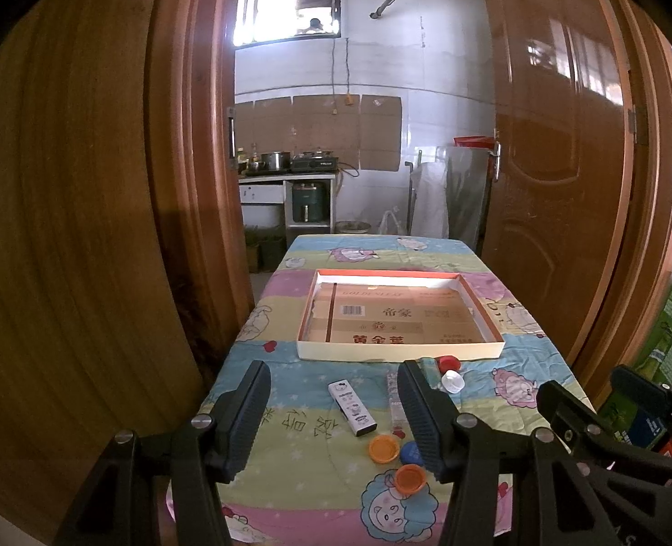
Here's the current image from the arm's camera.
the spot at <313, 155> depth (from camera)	1.81 meters.
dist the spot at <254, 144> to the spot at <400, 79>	1.35 meters.
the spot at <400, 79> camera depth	1.88 meters.
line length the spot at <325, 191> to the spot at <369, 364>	1.73 meters.
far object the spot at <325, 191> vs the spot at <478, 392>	The spot at <325, 191>.
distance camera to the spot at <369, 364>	0.36 meters.
